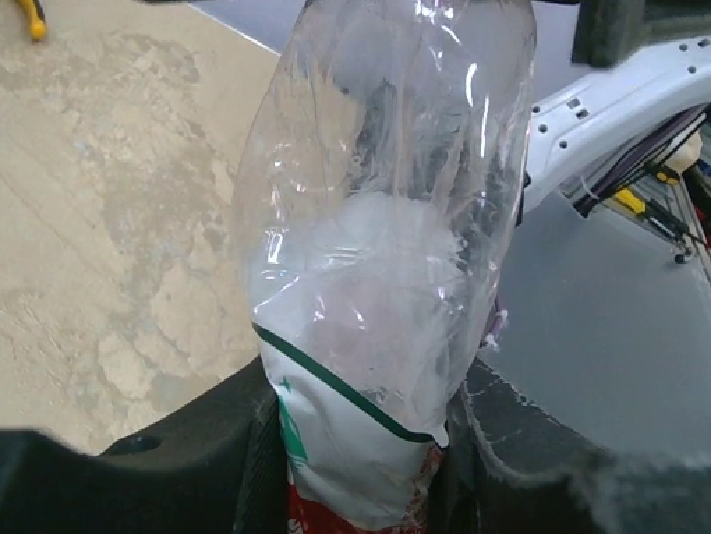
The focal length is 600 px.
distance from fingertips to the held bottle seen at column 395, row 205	6.3 centimeters
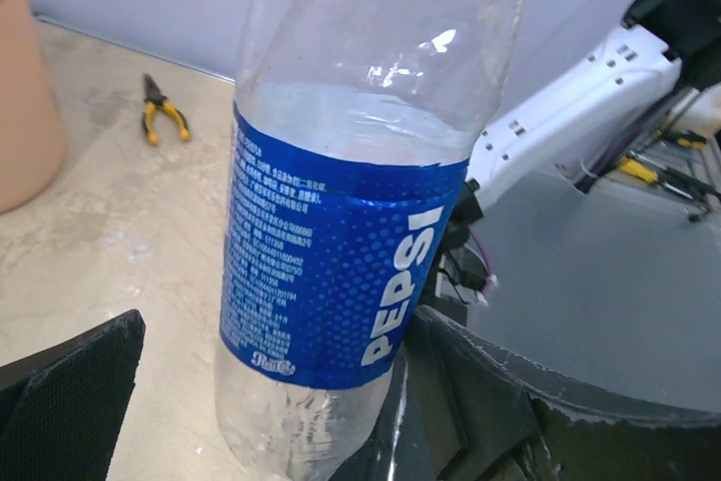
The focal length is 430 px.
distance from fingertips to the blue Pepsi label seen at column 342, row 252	5.6 centimeters
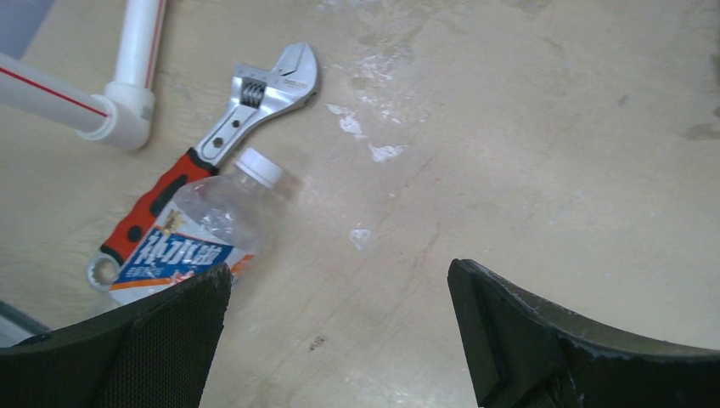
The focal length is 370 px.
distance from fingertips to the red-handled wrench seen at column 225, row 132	19.5 centimeters
